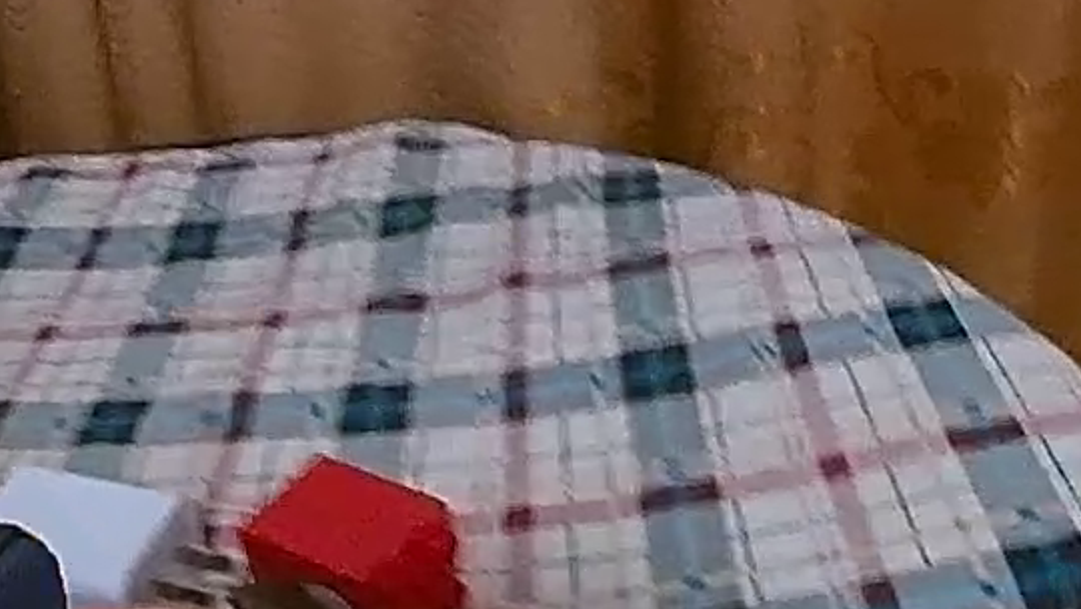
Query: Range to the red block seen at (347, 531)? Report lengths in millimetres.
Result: It's about 260 mm away.
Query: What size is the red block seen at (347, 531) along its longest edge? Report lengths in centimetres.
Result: About 5.0 cm.
